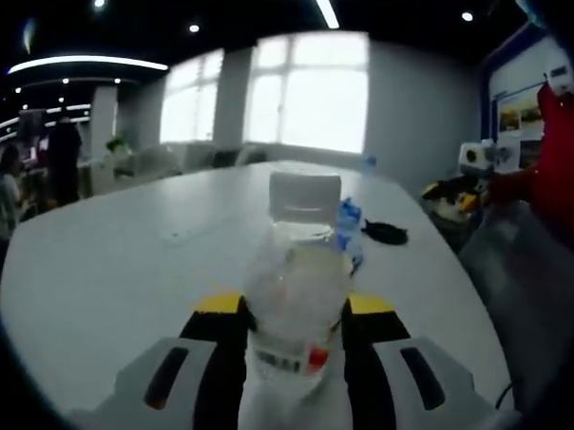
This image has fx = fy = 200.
Please report the distance between the lens and pixel x=234, y=70.
=> Around 2.55 metres.
Can you tell if pixel x=366, y=115 is closer to the camera than pixel x=206, y=158? (Y/N)
=> Y.
From pixel x=407, y=206, how far is pixel x=294, y=133?
=> Looks like 2.12 metres.
Is it pixel x=407, y=206 or pixel x=411, y=67 that's farther from the camera?
=> Farther: pixel x=411, y=67
Work out how far pixel x=447, y=126 is from the camera's viewpoint.
=> The depth is 1.69 metres.
Pixel x=294, y=133 is less than 1 metre from camera, true? (Y/N)
=> N.
Give the 3D distance separating pixel x=411, y=67 and pixel x=366, y=115.
=> I get 0.96 metres.
